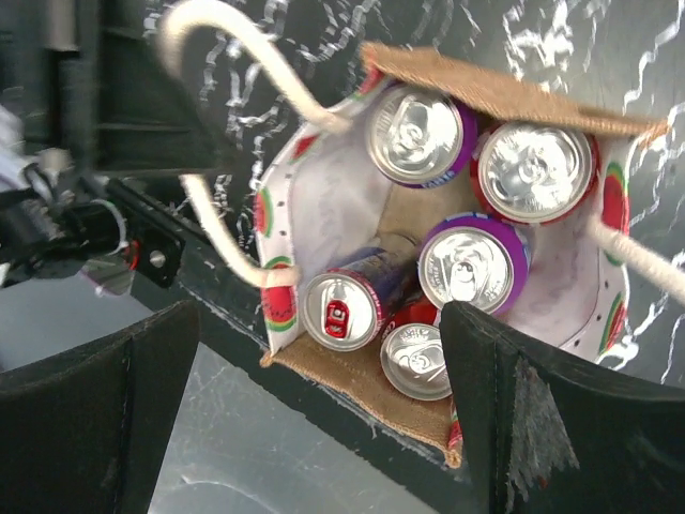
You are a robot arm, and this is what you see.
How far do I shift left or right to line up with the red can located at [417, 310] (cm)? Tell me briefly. Around 5.8 cm to the right.
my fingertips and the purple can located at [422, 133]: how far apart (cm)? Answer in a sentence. It's 12.9 cm.
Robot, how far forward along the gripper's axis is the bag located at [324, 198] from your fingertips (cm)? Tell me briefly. Approx. 14.4 cm.
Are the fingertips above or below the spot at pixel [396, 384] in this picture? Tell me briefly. In the picture, the fingertips are above the spot at pixel [396, 384].
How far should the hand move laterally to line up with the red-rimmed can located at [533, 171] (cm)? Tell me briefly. Estimate: 10.7 cm to the right.
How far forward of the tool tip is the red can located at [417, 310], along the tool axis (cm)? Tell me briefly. Something like 6.7 cm.
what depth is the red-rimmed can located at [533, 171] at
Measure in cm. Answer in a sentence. The red-rimmed can located at [533, 171] sits about 21.4 cm away.
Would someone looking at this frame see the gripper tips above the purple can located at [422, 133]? No.
